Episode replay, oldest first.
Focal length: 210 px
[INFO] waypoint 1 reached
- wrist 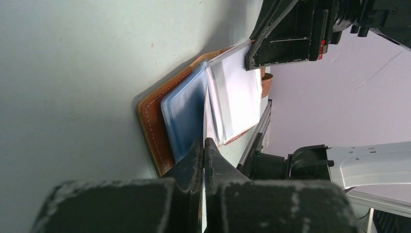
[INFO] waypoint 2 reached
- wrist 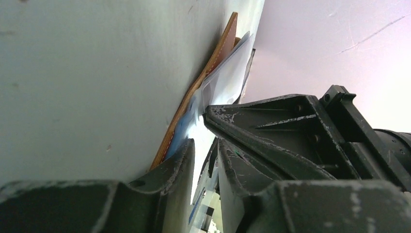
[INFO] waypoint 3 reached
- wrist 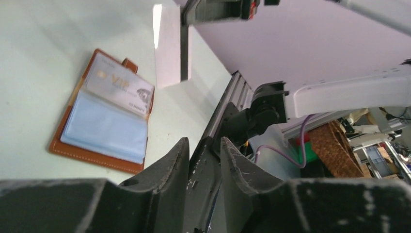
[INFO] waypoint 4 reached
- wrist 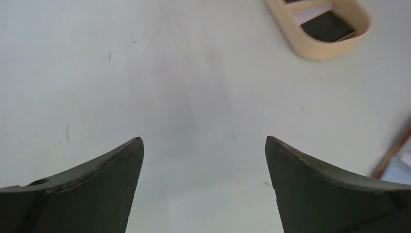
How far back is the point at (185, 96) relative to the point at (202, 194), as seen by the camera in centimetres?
5.6
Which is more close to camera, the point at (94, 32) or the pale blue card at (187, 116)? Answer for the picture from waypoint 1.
point at (94, 32)
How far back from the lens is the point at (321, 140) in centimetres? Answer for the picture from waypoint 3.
67.7
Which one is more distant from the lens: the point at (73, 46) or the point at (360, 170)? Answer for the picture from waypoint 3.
point at (360, 170)
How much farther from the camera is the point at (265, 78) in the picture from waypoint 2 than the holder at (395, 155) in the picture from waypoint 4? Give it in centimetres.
43.0
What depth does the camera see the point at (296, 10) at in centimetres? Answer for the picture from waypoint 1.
21.0
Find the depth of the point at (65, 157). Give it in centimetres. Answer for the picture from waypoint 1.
7.6
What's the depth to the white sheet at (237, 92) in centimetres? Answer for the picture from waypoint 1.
19.5
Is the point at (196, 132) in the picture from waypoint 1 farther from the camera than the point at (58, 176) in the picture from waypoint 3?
no
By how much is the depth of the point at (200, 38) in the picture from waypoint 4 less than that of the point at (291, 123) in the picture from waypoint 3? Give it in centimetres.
41.9
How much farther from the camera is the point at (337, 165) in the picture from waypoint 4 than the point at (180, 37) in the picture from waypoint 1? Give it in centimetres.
11.7
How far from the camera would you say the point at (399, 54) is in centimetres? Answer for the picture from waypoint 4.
31.0
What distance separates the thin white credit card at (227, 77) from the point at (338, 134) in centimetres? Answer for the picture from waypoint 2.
9.3
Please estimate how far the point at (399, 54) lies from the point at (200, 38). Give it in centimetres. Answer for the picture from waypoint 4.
30.7
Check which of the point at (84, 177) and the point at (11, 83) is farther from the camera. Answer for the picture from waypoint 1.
point at (84, 177)
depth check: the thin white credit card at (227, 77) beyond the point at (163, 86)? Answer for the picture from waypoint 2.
yes
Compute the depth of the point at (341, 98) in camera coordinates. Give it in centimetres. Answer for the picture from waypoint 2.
15.2
